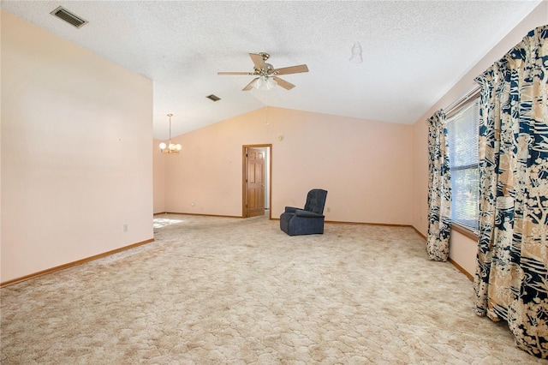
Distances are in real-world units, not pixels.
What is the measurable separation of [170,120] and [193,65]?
2.99m

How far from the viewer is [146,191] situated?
4.48m

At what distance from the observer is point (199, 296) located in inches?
97.0

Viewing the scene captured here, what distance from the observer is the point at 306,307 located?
2270 millimetres

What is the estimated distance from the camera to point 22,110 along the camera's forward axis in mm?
2848

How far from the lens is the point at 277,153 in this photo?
22.8 ft

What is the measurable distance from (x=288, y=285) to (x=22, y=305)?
244 cm

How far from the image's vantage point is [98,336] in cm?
184

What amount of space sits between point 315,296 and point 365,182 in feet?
14.4

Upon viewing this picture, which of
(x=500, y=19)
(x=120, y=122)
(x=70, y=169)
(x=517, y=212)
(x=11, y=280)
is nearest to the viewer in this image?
(x=517, y=212)

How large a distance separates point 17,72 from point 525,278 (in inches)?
194

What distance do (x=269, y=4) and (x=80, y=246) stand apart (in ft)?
12.3

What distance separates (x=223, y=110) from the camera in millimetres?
6684

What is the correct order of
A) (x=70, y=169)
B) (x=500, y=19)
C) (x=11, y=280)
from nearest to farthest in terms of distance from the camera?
(x=500, y=19) < (x=11, y=280) < (x=70, y=169)

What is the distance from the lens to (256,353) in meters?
1.67

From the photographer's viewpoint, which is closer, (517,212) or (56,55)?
(517,212)

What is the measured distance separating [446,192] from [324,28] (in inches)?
103

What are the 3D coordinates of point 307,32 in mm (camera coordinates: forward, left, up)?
(2770, -366, 1619)

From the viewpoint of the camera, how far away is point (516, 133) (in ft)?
5.91

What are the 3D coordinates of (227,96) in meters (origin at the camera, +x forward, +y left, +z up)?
(5.79, 1.06, 1.95)

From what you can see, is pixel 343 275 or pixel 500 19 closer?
pixel 500 19

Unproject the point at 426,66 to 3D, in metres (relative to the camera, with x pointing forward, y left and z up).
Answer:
(3.06, -1.83, 1.39)
